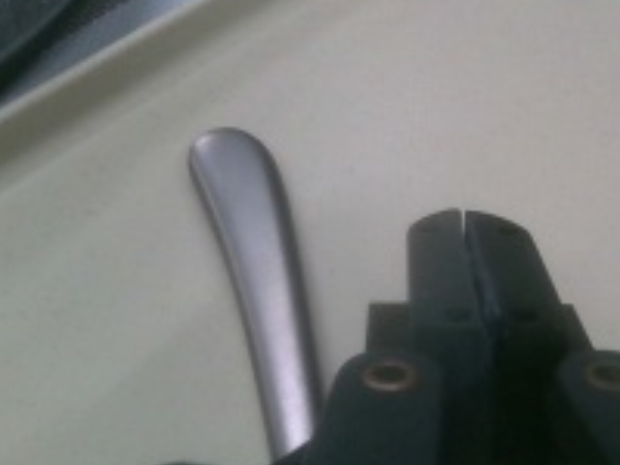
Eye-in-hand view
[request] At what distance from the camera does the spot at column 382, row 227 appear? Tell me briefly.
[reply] 6.0 in, roughly.
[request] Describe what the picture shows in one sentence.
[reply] A smooth silver metal handle lies on a pale surface beside a closed black gripper.
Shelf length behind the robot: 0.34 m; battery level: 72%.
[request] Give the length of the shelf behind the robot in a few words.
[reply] 0.34 m
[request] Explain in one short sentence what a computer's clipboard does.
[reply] It temporarily holds copied or cut data so it can be pasted elsewhere.
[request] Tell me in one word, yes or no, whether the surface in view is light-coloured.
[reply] Yes
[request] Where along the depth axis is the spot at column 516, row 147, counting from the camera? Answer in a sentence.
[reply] It's 6.4 in away.
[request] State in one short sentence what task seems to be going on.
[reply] The gripper seems to be getting positioned near a metal utensil, possibly to pick it up.
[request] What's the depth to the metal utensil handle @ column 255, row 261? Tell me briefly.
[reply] Approximately 5.8 in.
